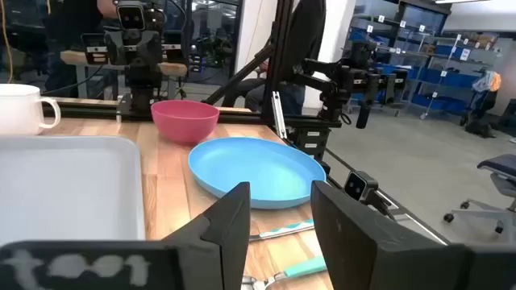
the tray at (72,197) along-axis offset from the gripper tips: 0.22 meters.
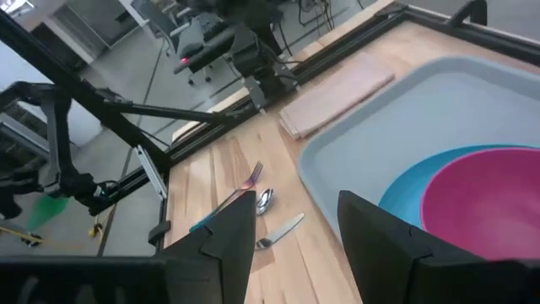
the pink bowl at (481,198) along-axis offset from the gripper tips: 0.17 meters.
